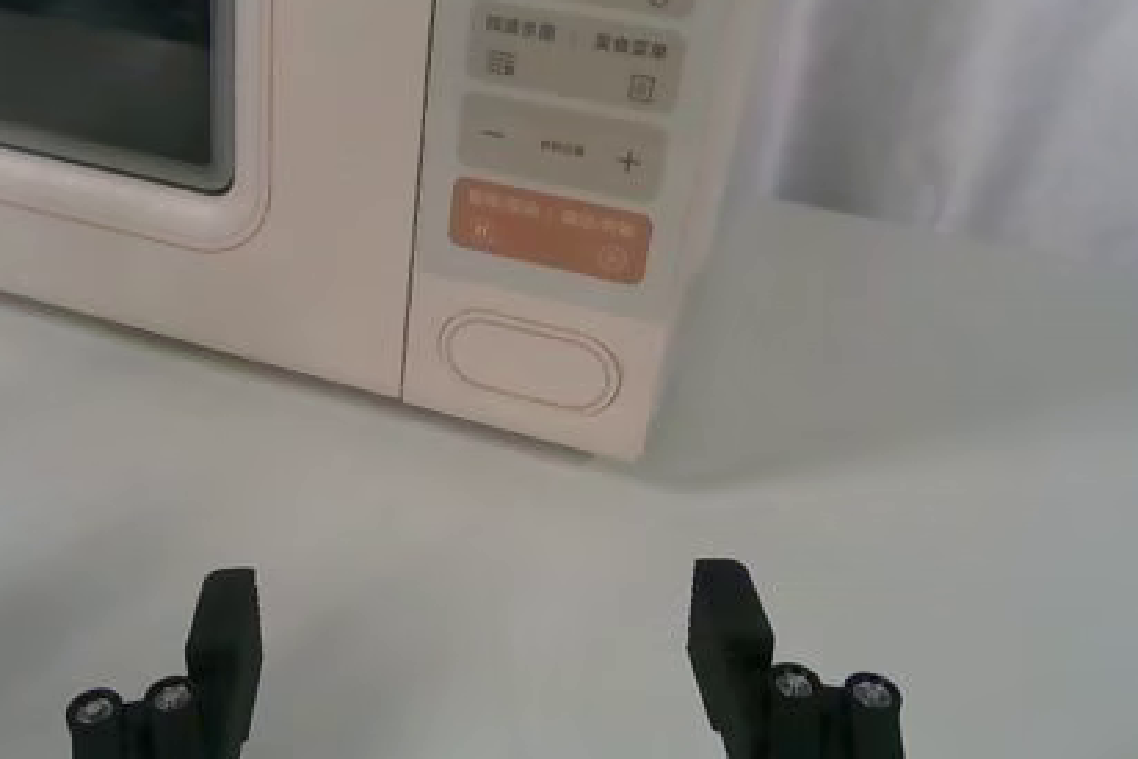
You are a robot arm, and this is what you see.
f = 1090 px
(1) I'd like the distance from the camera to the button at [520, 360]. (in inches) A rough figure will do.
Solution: 13 inches.
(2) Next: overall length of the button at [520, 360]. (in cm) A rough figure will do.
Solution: 6 centimeters.
